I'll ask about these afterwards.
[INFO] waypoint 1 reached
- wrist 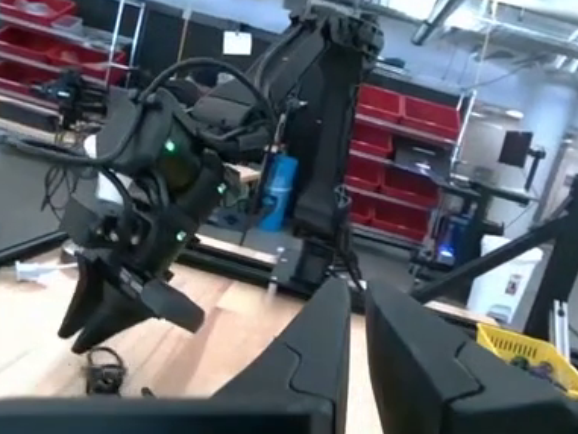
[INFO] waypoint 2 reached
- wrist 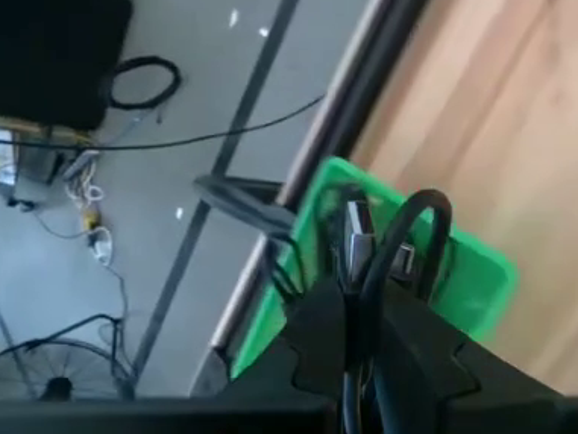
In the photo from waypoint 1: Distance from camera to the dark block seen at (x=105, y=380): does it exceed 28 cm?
yep

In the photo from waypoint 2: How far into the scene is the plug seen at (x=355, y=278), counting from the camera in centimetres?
From the lens, the plug seen at (x=355, y=278) is about 10.4 cm away.

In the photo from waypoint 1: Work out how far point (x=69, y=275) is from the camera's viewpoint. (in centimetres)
Point (x=69, y=275) is at a depth of 63.5 cm.

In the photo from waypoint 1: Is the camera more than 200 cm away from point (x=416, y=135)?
yep

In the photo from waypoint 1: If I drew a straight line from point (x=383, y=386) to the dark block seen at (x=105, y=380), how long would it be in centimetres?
In the real scene, point (x=383, y=386) and the dark block seen at (x=105, y=380) are separated by 40.9 cm, point to point.

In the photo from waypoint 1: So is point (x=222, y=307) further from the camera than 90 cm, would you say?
nope

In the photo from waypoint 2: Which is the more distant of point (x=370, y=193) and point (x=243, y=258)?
Given point (x=370, y=193) and point (x=243, y=258), the farther one from the lens is point (x=243, y=258).

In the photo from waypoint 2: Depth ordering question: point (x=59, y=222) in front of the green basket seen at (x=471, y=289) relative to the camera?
nope

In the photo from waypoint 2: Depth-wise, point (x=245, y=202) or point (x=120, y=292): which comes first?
From the camera's viewpoint, the closer of point (x=245, y=202) and point (x=120, y=292) is point (x=245, y=202).

